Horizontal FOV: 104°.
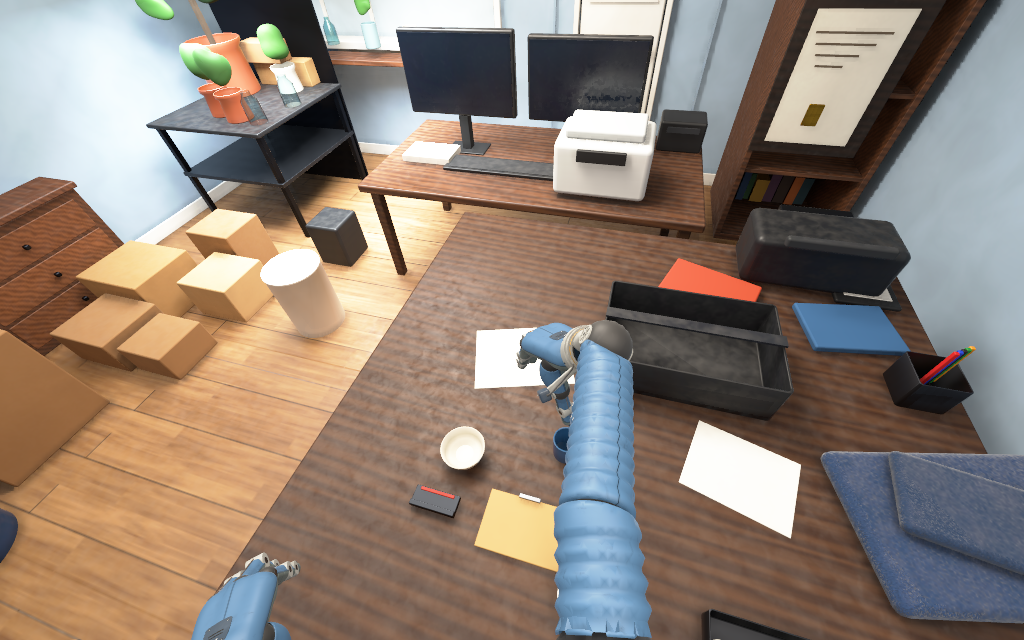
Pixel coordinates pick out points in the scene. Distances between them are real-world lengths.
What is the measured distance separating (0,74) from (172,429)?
7.876ft

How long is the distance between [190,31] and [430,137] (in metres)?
2.429

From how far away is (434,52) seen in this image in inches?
88.44

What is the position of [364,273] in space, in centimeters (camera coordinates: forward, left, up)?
(296.2, 108.3, 34.1)

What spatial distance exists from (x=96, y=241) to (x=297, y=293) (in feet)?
5.466

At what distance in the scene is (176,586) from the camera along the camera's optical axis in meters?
1.658

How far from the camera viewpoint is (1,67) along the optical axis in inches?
94.49

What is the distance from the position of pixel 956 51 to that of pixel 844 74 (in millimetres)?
534

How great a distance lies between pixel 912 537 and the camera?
964 millimetres

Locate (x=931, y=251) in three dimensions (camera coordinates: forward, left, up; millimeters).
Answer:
(2001, -2080, 340)

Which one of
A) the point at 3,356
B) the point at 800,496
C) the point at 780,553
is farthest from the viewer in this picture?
the point at 3,356

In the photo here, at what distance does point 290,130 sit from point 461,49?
223.6 cm

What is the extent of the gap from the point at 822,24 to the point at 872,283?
147.3cm

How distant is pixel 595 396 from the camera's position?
52.3 centimetres

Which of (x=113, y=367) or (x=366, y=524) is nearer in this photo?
(x=366, y=524)

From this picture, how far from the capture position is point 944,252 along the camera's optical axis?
1.920m

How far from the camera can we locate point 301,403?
2228 millimetres

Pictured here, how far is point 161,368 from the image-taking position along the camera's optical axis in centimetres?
231.0

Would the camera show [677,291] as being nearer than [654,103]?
Yes

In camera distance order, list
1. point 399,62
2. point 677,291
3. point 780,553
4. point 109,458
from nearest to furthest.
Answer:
1. point 780,553
2. point 677,291
3. point 109,458
4. point 399,62

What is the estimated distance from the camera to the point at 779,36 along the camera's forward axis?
2.316 m

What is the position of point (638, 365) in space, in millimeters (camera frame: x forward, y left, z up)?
(1214, -381, -137)

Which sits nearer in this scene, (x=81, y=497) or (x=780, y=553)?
(x=780, y=553)
